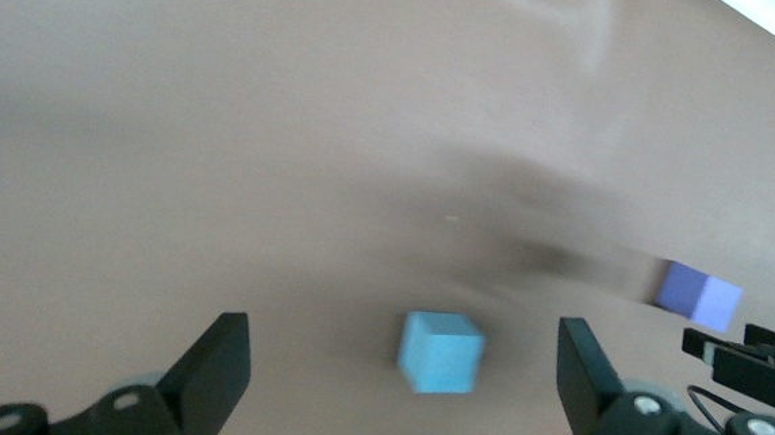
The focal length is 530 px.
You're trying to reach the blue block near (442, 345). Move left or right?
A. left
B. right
B
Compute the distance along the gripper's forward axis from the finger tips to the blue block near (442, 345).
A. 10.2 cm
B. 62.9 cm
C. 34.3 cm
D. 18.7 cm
C
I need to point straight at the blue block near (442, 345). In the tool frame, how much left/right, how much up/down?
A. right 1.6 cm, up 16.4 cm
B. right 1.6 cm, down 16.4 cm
B
